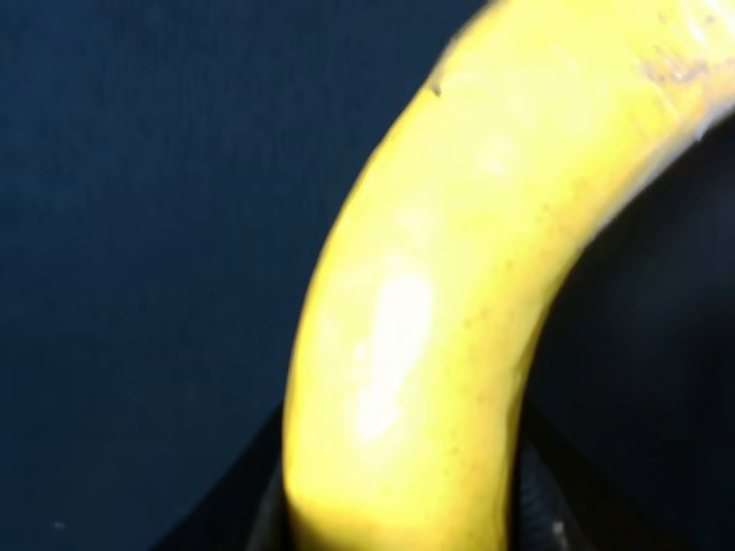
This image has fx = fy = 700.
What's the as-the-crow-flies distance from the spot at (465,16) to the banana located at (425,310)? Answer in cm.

12.5 cm.

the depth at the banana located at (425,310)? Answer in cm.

8.4 cm.

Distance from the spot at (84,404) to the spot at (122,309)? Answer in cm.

2.9 cm.

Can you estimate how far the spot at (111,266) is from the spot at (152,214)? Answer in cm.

1.9 cm.

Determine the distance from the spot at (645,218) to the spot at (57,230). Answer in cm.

15.9 cm.

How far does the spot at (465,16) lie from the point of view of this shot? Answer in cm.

18.5 cm.

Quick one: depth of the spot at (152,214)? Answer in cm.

19.1 cm.

